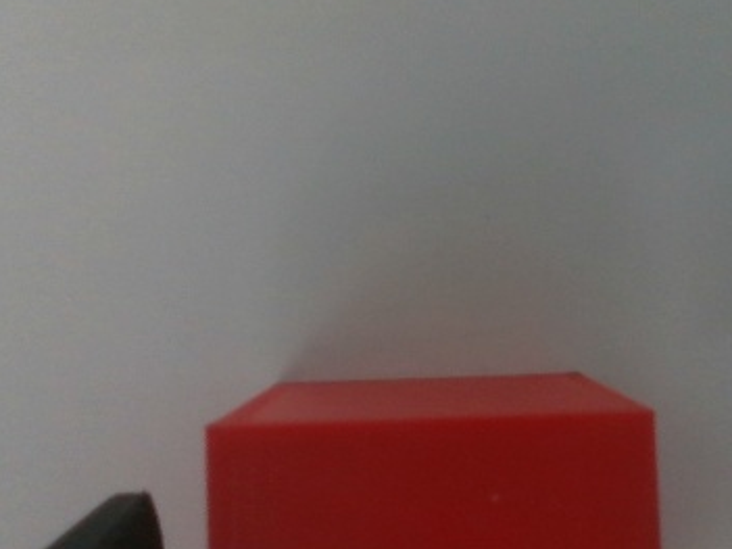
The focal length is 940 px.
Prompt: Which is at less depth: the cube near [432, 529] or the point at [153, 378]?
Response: cube near [432, 529]

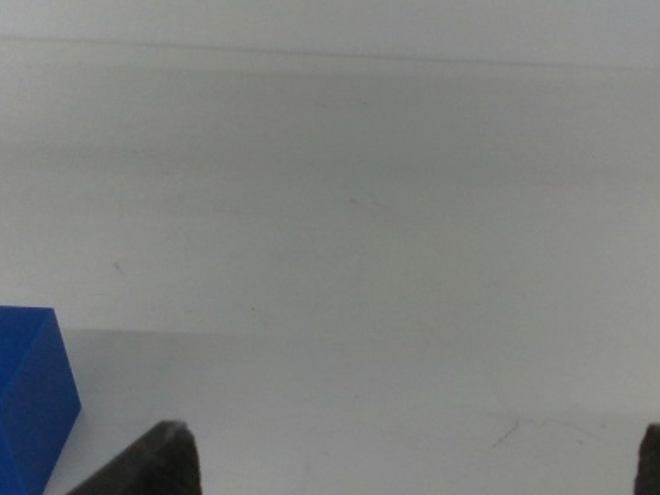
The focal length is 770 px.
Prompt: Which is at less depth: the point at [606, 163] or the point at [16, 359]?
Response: point at [16, 359]

